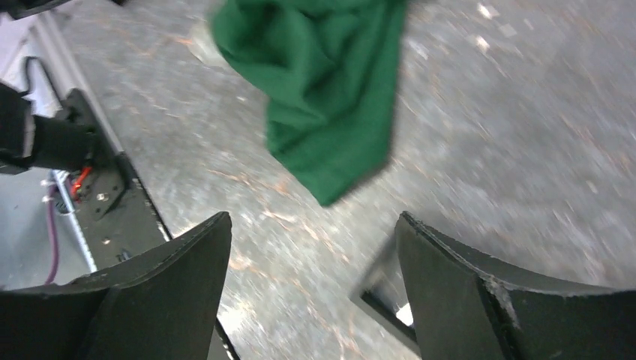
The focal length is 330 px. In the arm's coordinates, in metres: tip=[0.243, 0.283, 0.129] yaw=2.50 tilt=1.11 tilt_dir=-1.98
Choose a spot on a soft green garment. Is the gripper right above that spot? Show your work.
Soft green garment: pixel (312, 49)
Going straight down, the gripper lands at: (377, 225)
Offset right in the image ≈ -0.031 m
Offset up in the image ≈ 0.129 m
Image right, in the arm's axes = (cos(yaw), sin(yaw)) = (cos(2.50), sin(2.50)) = (-0.801, 0.598)
Image up, in the arm's axes = (-sin(yaw), cos(yaw)) = (-0.598, -0.801)
Move = offset right * image right + offset up * image up = -0.031 * (-0.801, 0.598) + 0.129 * (-0.598, -0.801) = (-0.052, -0.122) m
New position = tip + move = (0.243, 0.283) + (-0.052, -0.122) = (0.191, 0.161) m
Length of the move = sqrt((-0.052)^2 + (-0.122)^2) = 0.133 m
Lined up (within 0.02 m)? 0.133 >= 0.02, so no
